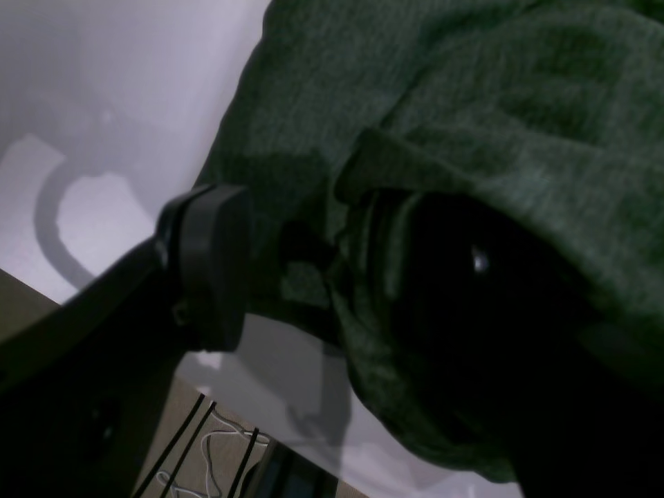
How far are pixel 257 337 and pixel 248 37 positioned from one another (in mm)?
143

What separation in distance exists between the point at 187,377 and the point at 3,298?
53.71 inches

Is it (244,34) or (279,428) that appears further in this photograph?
(279,428)

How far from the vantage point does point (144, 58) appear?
0.17 meters

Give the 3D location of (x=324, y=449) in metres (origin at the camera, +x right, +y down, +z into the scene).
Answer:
(-0.004, 0.113, 0.212)

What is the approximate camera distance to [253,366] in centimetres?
20.6

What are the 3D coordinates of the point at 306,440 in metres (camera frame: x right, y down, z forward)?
(-0.014, 0.108, 0.213)

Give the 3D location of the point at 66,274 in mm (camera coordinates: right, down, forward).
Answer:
(-149, 14, 211)

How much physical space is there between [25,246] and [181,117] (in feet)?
0.40

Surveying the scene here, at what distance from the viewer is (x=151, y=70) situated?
0.563ft

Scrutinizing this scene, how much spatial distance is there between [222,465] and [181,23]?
133.4 cm

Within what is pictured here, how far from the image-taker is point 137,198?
190 mm

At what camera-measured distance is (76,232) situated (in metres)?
0.20

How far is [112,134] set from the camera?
18.3 centimetres

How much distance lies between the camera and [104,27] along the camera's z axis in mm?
170

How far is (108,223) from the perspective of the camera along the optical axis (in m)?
0.20

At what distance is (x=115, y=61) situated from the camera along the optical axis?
173mm

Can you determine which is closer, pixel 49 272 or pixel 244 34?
pixel 244 34

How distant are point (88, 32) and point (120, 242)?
0.326 feet

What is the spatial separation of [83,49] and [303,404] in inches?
8.13
